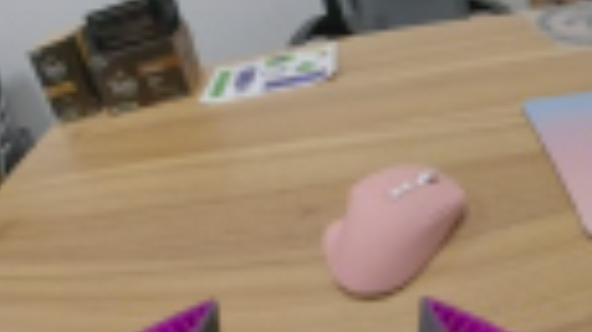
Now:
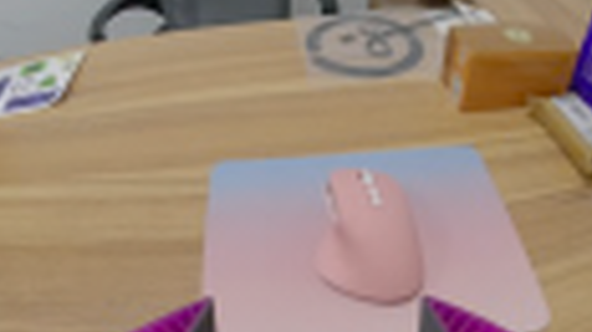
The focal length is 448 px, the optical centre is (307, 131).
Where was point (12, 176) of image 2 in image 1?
[310, 132]
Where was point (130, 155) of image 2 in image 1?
[437, 105]
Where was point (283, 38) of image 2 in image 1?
[518, 23]
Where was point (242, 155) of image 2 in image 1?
[539, 96]
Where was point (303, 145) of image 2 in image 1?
[582, 87]
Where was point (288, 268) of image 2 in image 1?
out of view
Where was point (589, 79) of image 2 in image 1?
out of view
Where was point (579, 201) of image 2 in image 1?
out of view
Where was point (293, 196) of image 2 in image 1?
out of view
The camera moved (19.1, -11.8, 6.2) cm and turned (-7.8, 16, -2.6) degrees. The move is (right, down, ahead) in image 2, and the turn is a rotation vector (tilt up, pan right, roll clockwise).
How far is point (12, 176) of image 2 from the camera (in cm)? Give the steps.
Match in image 1: (310, 132)
Lens distortion: too large to triangulate
Estimated depth ≈ 41.0 cm
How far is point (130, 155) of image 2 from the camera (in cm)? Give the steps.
Match in image 1: (437, 105)
Lens distortion: too large to triangulate
Estimated depth ≈ 43.3 cm
